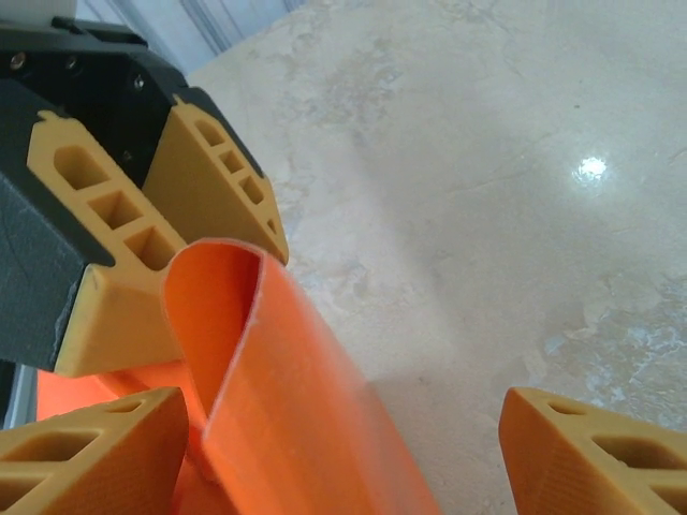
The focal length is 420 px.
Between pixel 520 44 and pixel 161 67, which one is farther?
pixel 520 44

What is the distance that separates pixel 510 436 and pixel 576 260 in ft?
0.596

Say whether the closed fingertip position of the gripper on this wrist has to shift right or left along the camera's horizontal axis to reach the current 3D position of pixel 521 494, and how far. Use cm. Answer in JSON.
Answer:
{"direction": "right", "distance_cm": 3.6}

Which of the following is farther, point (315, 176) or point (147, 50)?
point (315, 176)

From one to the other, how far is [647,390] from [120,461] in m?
0.222

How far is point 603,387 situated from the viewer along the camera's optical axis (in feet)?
0.665

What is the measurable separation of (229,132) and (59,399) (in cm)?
9.8

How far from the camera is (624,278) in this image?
0.224m

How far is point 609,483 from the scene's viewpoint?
58 mm

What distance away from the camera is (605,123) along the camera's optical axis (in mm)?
277

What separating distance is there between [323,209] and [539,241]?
0.156 m

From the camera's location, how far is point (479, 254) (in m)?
0.263

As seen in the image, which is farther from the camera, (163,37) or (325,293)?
(163,37)

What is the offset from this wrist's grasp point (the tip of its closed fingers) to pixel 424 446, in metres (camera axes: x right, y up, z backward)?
(0.043, -0.066, -0.124)

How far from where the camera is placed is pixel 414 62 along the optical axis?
38.4cm

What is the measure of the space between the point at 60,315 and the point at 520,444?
98 mm

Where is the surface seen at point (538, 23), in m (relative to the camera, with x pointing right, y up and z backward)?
(0.165, 0.194, -0.350)

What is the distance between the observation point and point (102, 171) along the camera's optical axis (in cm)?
9.5

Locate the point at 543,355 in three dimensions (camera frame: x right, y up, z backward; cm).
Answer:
(10.6, -5.3, -22.0)

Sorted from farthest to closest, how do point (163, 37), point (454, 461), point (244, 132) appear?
1. point (163, 37)
2. point (244, 132)
3. point (454, 461)

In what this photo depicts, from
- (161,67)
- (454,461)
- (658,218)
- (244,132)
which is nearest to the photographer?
(161,67)

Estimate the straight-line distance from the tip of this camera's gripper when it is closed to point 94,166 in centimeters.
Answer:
7.8

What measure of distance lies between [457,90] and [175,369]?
319 millimetres

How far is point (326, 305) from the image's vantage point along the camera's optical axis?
11.20 inches

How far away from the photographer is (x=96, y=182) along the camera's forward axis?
9.6 centimetres

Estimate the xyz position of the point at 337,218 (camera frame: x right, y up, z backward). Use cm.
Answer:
(-0.3, 2.8, -32.1)

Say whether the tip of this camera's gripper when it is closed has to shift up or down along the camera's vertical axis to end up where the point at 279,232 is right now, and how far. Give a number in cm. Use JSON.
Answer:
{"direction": "up", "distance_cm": 4.2}
